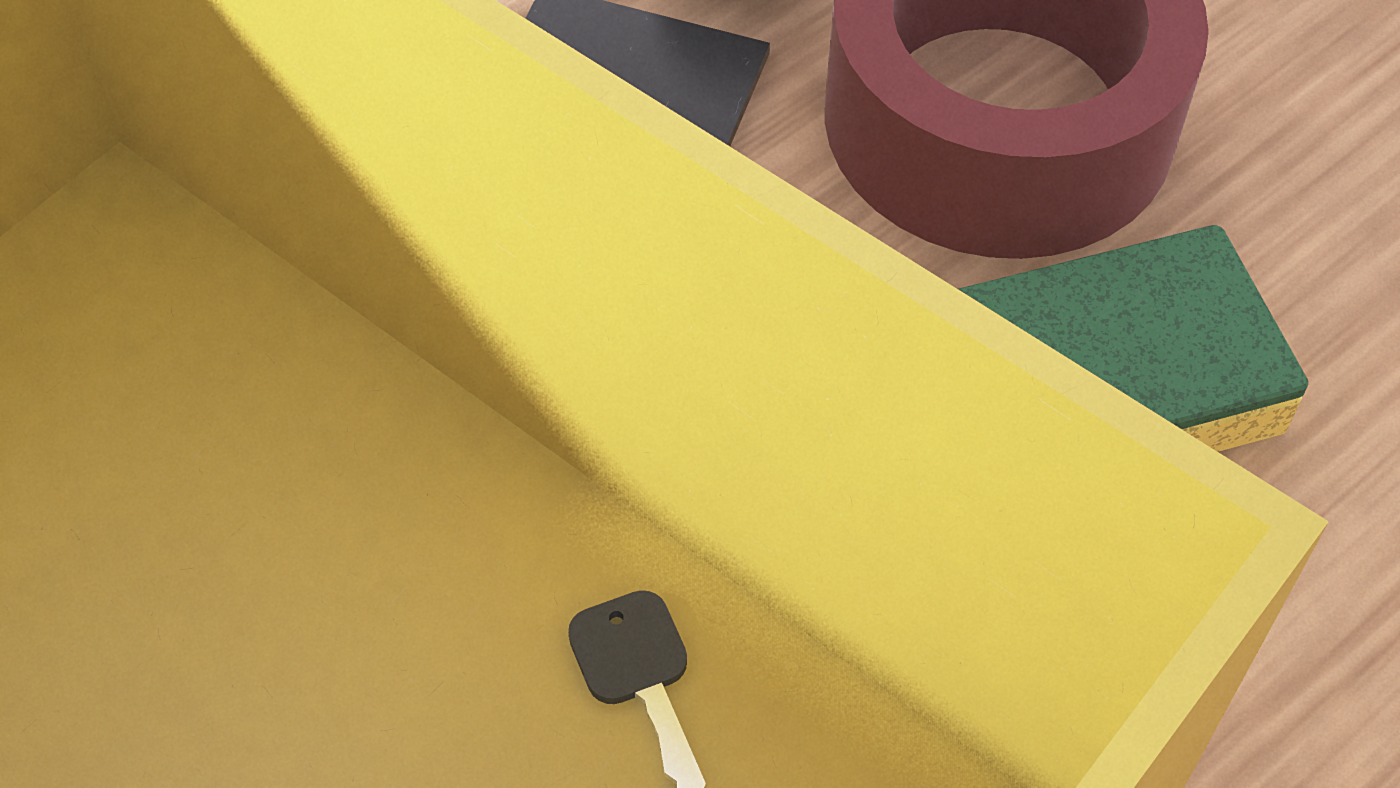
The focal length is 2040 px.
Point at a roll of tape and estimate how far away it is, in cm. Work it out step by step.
Pixel: (1004, 155)
Endpoints: (826, 129), (1181, 129)
Size in the image = 1181 - 826 = 355 px
True size: about 10.7 cm
Distance = focal length * true size / size in the image = 2040 * 10.7 / 355 = 61.5 cm
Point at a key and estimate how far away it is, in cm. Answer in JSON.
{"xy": [638, 669], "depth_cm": 53.6}
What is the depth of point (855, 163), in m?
0.623
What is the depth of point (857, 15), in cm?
60.7
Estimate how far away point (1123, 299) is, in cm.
57.8
